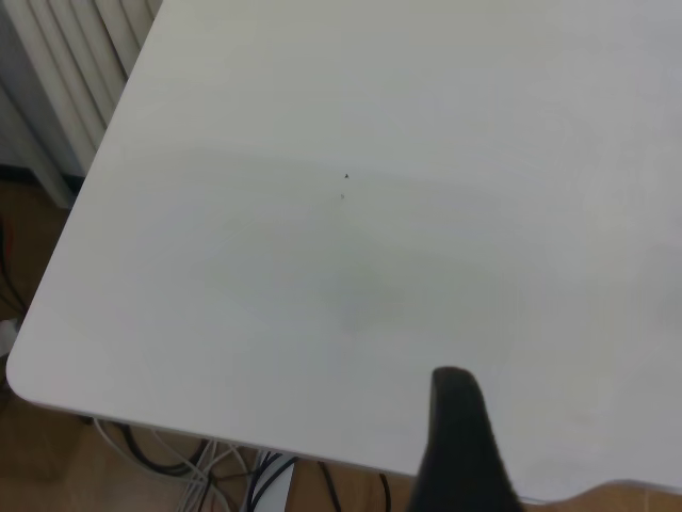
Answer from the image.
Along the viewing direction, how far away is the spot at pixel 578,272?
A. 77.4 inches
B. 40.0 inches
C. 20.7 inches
C. 20.7 inches
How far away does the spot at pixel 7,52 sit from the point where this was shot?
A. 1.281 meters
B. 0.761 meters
A. 1.281 meters
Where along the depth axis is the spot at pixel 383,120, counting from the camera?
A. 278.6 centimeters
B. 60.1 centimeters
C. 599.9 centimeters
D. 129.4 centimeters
B. 60.1 centimeters
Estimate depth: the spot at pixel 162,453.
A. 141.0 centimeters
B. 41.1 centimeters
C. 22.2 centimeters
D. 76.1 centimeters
A. 141.0 centimeters
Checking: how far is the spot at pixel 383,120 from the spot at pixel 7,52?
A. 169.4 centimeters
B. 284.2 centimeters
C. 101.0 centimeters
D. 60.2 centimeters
C. 101.0 centimeters
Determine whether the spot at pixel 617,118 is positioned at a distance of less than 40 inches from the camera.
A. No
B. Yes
B. Yes
